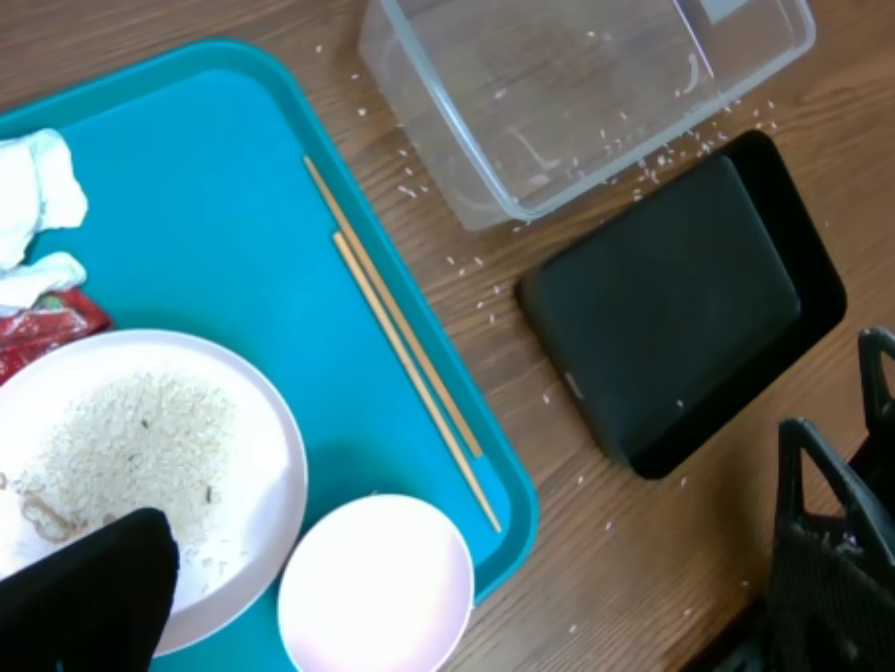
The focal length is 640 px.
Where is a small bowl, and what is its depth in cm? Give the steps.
Position in the image: (376, 603)
Endpoints: (281, 583), (473, 583)
Size in the image = 473 - 281 = 192 px
True size ≈ 11.6 cm
Distance from the camera = focal length * true size / size in the image = 640 * 11.6 / 192 = 38.7 cm
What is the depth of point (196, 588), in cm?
38.4
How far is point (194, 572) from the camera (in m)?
0.385
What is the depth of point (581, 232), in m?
0.516
